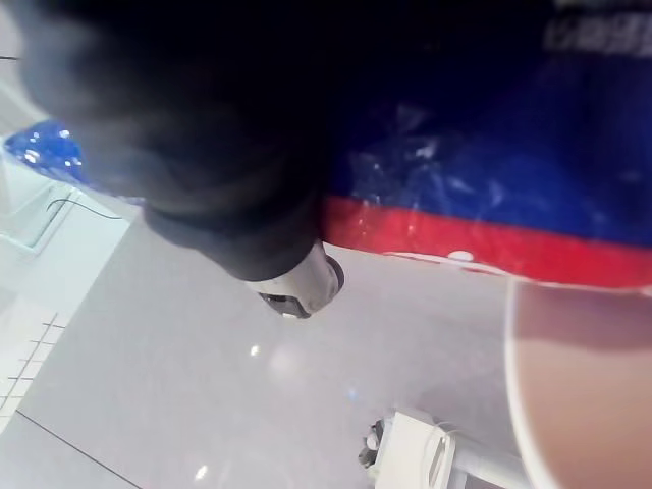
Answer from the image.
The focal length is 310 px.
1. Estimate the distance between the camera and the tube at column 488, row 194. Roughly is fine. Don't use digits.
Six centimetres
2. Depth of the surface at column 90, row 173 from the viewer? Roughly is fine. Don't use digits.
Six centimetres
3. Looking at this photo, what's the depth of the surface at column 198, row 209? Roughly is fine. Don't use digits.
Seven centimetres
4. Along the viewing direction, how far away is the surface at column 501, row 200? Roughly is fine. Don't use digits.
Six centimetres
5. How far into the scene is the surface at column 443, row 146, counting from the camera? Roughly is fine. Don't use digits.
Six centimetres
